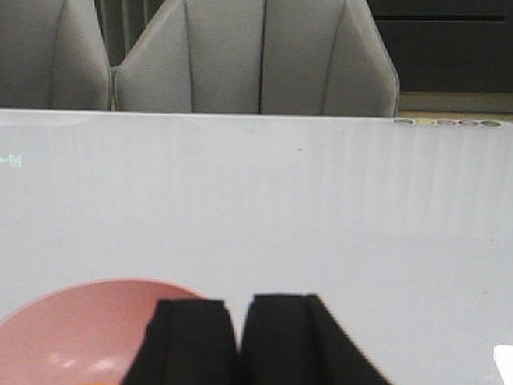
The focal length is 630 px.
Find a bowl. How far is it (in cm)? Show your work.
Position in the image: (76, 335)
Endpoints: (17, 310), (105, 380)
Size in the image = sqrt((105 - 17)**2 + (380 - 310)**2) = 112 px
True size ~ 7.0 cm
Depth = focal length * true size / size in the image = 630 * 7.0 / 112 = 39.4 cm
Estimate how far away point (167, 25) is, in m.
1.200
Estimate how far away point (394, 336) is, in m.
0.444
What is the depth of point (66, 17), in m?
1.192
